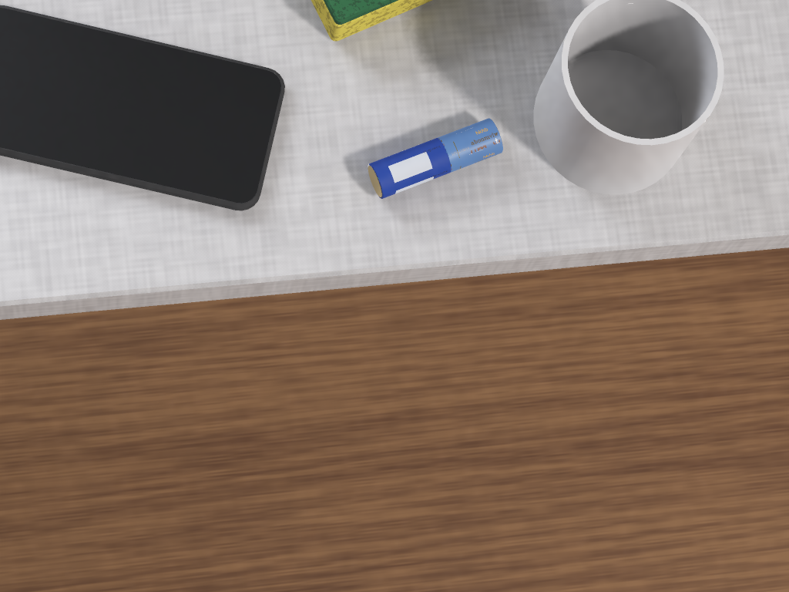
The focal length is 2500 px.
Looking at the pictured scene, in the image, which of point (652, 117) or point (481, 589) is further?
point (481, 589)

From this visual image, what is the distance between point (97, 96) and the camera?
1.213 m

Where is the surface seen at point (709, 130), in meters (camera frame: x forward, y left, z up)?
(1.253, -0.158, 0.083)

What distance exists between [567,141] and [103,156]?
0.223 meters

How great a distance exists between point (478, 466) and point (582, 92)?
921mm

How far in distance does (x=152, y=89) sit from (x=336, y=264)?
0.123 meters

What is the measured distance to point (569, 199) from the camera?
123.6 cm

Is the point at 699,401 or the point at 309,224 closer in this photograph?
the point at 309,224

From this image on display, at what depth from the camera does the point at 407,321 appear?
2158 mm

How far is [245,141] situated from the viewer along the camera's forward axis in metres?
1.216

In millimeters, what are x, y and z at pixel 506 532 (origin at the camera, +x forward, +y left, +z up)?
(2121, -95, -200)

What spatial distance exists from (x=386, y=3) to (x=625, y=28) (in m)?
0.118

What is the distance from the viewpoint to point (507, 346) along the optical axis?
2.163m

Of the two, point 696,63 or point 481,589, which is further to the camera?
point 481,589

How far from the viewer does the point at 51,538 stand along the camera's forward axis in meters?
2.077

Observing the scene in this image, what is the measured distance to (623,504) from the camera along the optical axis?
2.139 meters

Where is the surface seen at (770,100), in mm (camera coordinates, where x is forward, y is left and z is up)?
(1261, -190, 98)

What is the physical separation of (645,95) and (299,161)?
17.7cm

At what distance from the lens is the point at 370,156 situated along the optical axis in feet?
4.034

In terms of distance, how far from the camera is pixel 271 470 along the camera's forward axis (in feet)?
6.929

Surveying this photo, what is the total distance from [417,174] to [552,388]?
96.3 centimetres
